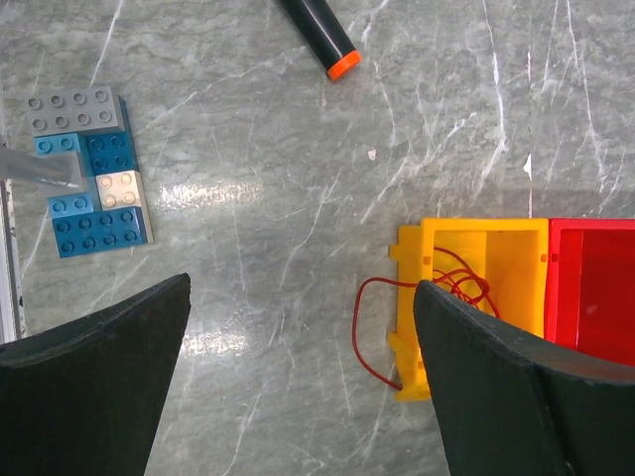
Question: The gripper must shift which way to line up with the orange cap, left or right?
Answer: Right, that's it.

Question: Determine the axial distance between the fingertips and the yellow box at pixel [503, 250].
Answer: Still 16.0 cm.

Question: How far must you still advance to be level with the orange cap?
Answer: Close to 26.3 cm.

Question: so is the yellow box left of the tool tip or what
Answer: no

